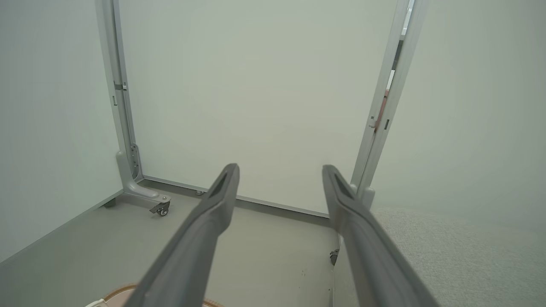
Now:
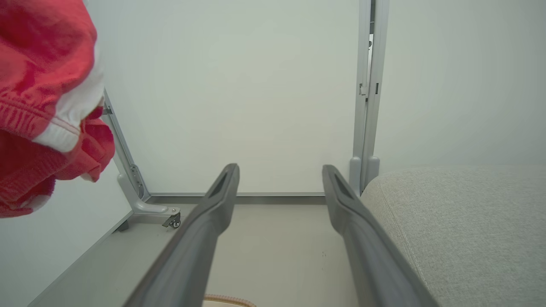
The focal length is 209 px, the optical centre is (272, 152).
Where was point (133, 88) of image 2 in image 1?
[152, 70]
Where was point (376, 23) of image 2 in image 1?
[399, 63]
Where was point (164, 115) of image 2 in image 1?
[177, 104]
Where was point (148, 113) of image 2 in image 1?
[161, 98]
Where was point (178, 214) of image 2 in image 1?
[168, 202]
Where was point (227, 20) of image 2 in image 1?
[259, 28]
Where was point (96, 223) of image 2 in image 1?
[85, 195]
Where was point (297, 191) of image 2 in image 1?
[289, 205]
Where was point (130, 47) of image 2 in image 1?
[159, 32]
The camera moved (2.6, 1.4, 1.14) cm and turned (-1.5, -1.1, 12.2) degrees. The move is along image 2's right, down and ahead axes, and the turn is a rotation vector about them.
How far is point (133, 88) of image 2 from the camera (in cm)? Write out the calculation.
Match in image 1: (152, 70)
Lens distortion: small
With the camera's turn undone = (152, 70) rotated by (1.5, 1.1, -12.2) degrees = (141, 92)
Parallax in x = 141 - 133 = 8 px, too small to triangulate
Estimated depth ≈ 79.9 cm
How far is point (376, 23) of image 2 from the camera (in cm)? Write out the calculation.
Match in image 1: (399, 63)
Lens distortion: small
With the camera's turn undone = (399, 63) rotated by (1.5, 1.1, -12.2) degrees = (383, 29)
Parallax in x = 383 - 376 = 7 px, too small to triangulate
Estimated depth ≈ 61.6 cm
